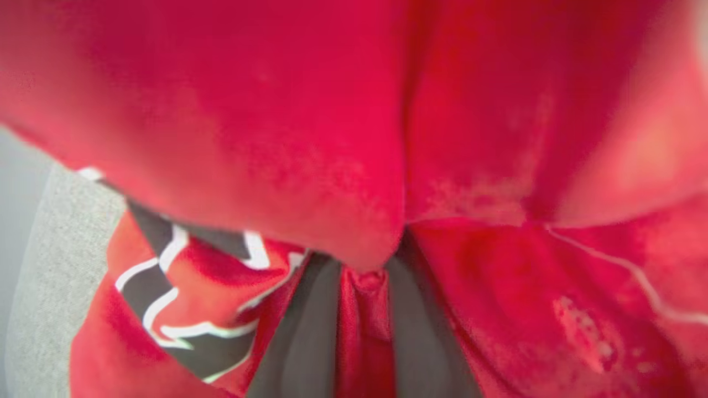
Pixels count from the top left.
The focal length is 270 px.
the point at column 67, row 322 distance from lens = 114 millimeters.
spatial distance the point at column 92, row 209 to the point at column 67, row 322 = 56 millimeters.
the point at column 92, row 209 distance to camera = 110 millimeters.
